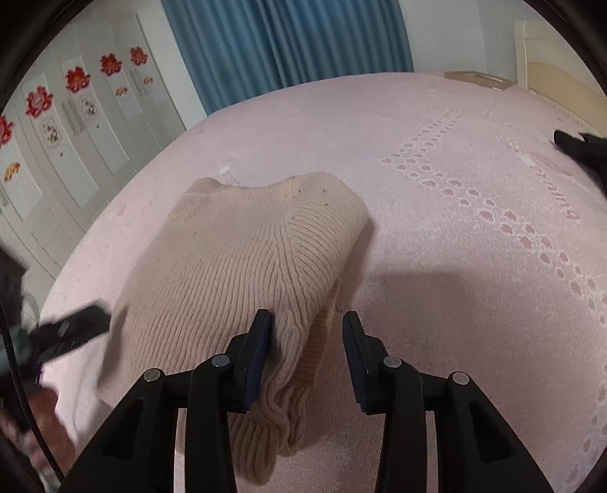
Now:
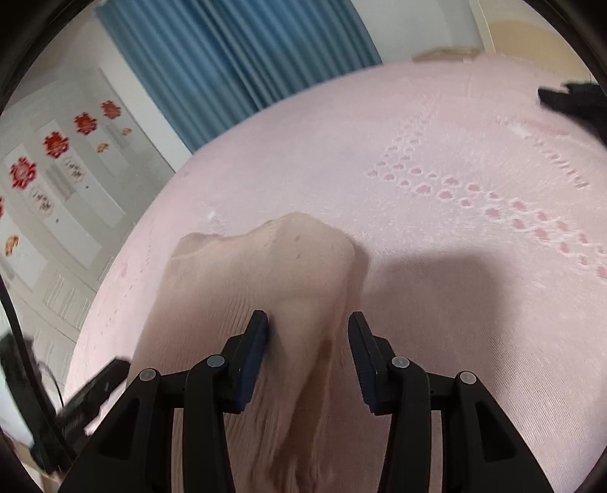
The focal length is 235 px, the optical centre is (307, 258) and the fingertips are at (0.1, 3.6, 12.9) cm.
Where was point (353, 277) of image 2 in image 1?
[357, 248]
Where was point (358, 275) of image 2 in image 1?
[362, 245]
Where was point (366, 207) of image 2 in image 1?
[376, 186]
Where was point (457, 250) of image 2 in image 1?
[450, 235]
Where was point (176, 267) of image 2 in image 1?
[189, 204]
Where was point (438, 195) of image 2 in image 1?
[441, 191]
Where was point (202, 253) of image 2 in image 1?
[216, 197]
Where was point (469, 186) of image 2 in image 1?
[470, 190]
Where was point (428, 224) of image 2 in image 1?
[428, 210]
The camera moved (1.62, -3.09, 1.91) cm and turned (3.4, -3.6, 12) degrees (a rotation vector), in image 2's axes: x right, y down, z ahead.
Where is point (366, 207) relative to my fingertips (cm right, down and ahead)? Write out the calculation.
Match in image 1: (376, 186)
Lens distortion: too large to triangulate
Estimated depth ≈ 23.2 cm
Right of the camera ≈ 6.0 cm
Down from the camera ≈ -5.2 cm
Offset = (right, down, depth) − fingertips = (6.0, -5.2, 23.2) − (0.1, 3.6, 12.9) = (5.9, -8.8, 10.3) cm
Between the fingers? no
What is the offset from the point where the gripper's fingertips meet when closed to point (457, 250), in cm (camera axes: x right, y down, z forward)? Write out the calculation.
Match in image 1: (450, 235)
Lens distortion: too large to triangulate
Estimated depth ≈ 15.6 cm
Right of the camera ≈ 11.7 cm
Down from the camera ≈ -0.6 cm
Offset = (right, down, depth) − fingertips = (11.7, -0.6, 15.6) − (0.1, 3.6, 12.9) = (11.6, -4.2, 2.7) cm
Between the fingers? no
